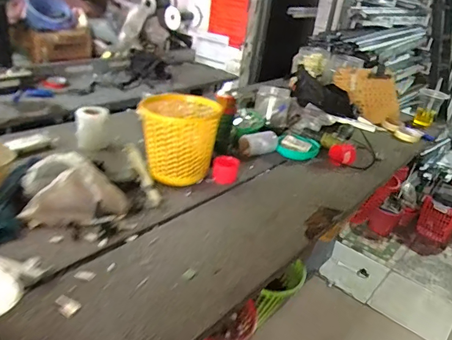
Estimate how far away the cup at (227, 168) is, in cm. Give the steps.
Endpoints: (226, 155), (226, 184)
Actual size ≈ 7.9 cm
Size in pixels = 184 − 155 = 29 px
Focal length ≈ 390 px
Distance from the camera = focal length × actual size ÷ size in pixels = 390 × 7.9 ÷ 29 = 106.2 cm
